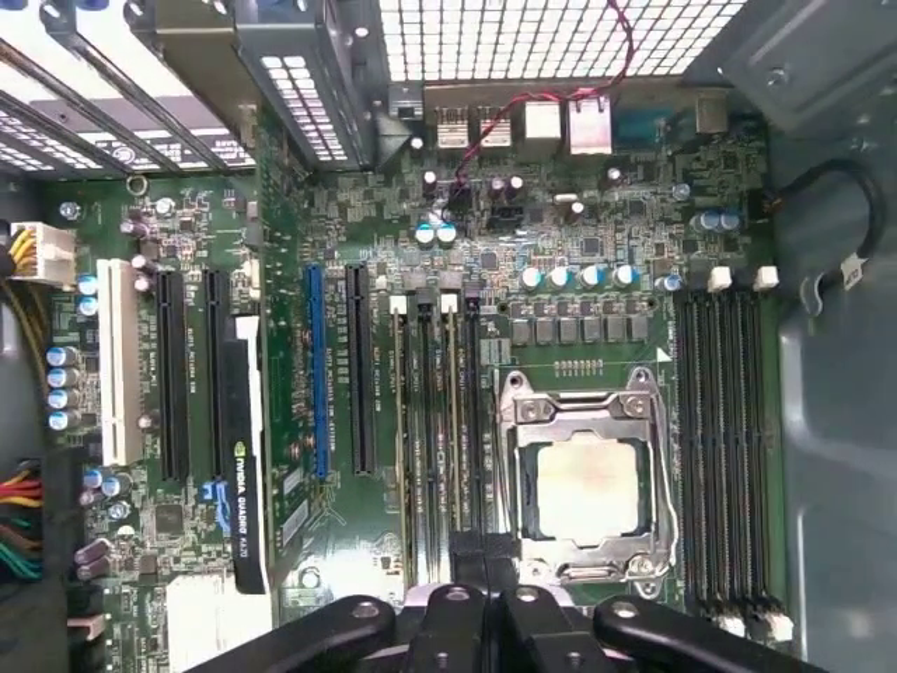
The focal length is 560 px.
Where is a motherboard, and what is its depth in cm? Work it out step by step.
Position in the image: (402, 356)
Edge pixels: (78, 400), (777, 364)
Size in the image = sqrt((777 - 78)**2 + (400 - 364)**2) = 700 px
Actual size ~ 30.9 cm
Depth = focal length * actual size / size in the image = 560 * 30.9 / 700 = 24.7 cm
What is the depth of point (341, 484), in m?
0.244
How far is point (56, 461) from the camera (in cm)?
22.4
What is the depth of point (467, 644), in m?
0.095
